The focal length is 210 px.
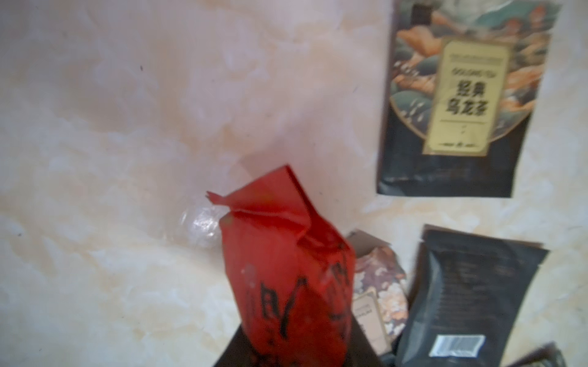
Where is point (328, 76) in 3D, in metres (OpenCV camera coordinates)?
(0.016, -0.047, 0.099)

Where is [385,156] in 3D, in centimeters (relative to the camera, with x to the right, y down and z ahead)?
(4.7, -1.2, 10.8)

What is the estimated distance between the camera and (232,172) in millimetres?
106

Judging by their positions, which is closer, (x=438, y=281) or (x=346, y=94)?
(x=346, y=94)

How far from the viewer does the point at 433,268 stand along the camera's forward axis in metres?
0.12

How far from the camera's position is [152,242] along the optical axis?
11.0 centimetres

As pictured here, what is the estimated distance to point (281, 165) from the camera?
106 mm

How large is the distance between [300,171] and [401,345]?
0.401 feet

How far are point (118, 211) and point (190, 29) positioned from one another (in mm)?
91

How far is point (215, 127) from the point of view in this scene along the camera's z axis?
101 millimetres

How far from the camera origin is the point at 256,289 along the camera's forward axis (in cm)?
6.5

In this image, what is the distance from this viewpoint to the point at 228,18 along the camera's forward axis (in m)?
0.09

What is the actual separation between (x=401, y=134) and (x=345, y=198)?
4.2 centimetres

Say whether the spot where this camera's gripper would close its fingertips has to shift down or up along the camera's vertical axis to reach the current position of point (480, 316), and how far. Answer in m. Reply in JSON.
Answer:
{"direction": "down", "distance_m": 0.031}

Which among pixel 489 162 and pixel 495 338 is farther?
pixel 495 338

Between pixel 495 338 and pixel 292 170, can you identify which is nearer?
pixel 292 170

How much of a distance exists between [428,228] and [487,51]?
89 millimetres

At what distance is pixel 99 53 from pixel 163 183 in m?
0.06

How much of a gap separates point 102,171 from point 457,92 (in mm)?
181

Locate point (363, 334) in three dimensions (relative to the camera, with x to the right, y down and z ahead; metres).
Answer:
(0.021, 0.045, 0.065)

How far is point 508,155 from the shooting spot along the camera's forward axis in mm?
112

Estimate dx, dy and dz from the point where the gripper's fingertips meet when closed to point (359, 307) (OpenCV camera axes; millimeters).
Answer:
(36, 16, 21)

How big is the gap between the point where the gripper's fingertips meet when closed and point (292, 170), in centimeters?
5.7

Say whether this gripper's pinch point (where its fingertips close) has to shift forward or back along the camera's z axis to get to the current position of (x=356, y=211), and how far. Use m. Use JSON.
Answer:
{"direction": "forward", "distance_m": 0.019}

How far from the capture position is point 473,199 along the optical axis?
0.383 ft
